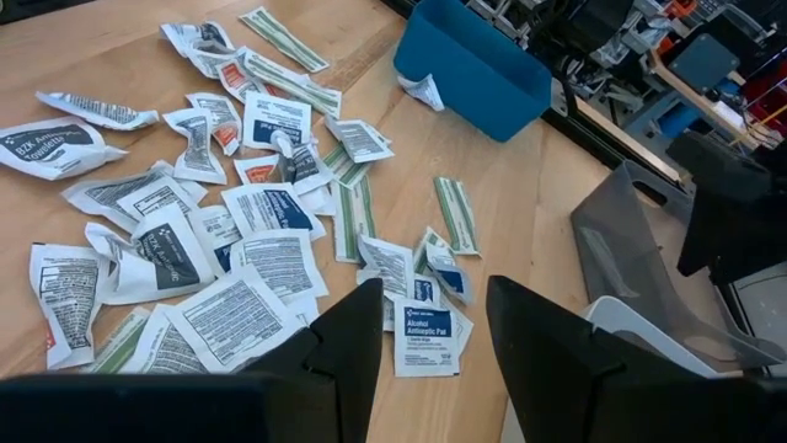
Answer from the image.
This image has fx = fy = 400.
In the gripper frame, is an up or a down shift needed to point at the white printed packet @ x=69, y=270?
down
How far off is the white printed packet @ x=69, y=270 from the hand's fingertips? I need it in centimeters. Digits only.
18.7
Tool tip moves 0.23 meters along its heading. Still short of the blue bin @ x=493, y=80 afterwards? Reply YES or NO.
YES
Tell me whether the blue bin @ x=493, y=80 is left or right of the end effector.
right
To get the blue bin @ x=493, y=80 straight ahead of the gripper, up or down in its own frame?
up
